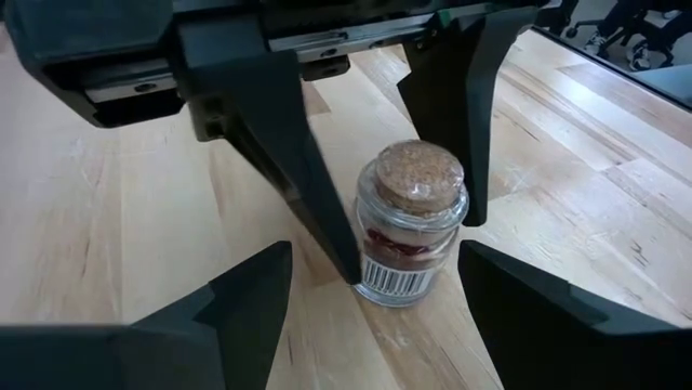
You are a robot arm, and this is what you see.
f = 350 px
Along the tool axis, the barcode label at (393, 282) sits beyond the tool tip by 1.5 cm.
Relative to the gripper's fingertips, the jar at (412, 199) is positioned 1.0 cm right, 1.8 cm up and 0.5 cm forward.
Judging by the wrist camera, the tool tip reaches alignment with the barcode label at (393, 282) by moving down.
